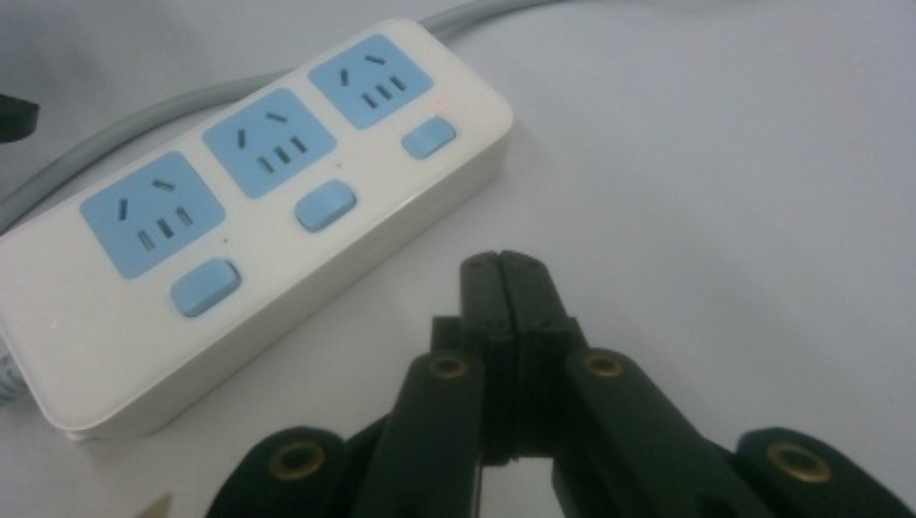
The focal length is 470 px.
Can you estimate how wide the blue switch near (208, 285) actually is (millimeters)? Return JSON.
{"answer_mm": 12}
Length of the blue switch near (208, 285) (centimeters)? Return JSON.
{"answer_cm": 1.8}
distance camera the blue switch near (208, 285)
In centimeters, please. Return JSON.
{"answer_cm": 13.4}
